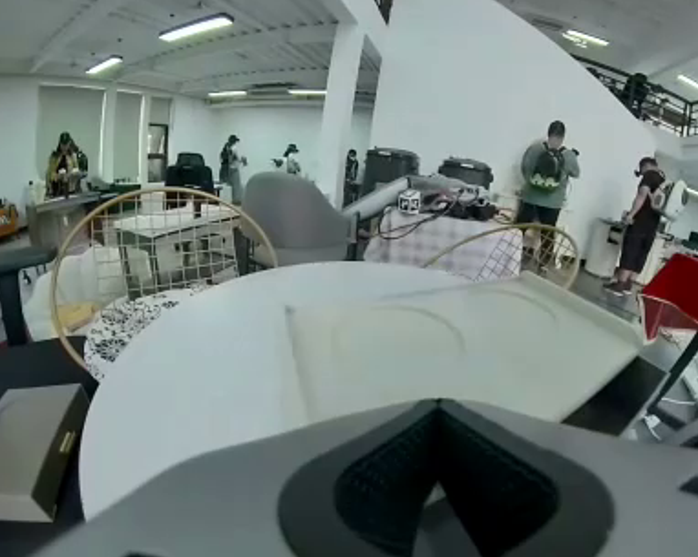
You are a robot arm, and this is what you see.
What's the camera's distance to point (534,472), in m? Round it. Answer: Measured from the camera, point (534,472) is 0.05 meters away.
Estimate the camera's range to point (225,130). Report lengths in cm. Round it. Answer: Point (225,130) appears at a camera distance of 543 centimeters.
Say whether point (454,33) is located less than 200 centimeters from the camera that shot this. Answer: No.
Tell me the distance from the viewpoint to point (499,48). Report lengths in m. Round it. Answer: The estimated depth of point (499,48) from the camera is 2.48 meters.
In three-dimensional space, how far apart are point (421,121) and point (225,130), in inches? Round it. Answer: The distance separating point (421,121) and point (225,130) is roughly 169 inches.
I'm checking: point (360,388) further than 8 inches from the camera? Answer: No.
